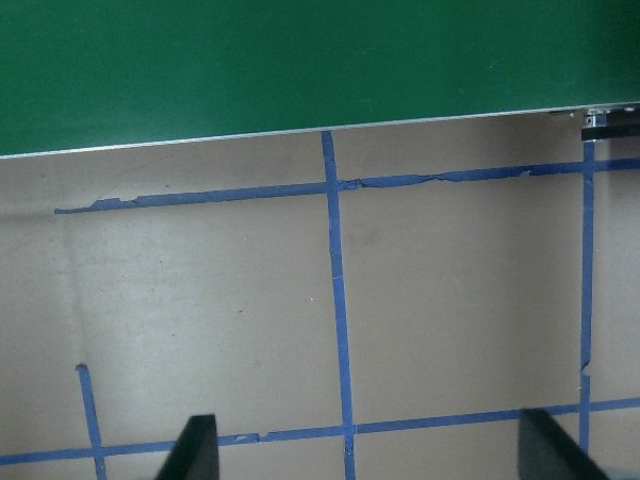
**Are the camera and point (315, 410) more than 99 cm apart? Return a boolean.**
False

**is point (512, 144) further away than 20 cm from cam
Return a boolean.**
True

**Point (521, 332) is how far from the camera? A rough figure will do.**
48 cm.

**Tell me how far into the scene point (32, 319) sits, measured from the camera. A rough figure will do.**
46 cm.

**Tell me the distance from the viewpoint to point (345, 449). A rough figure will do.**
49 cm.

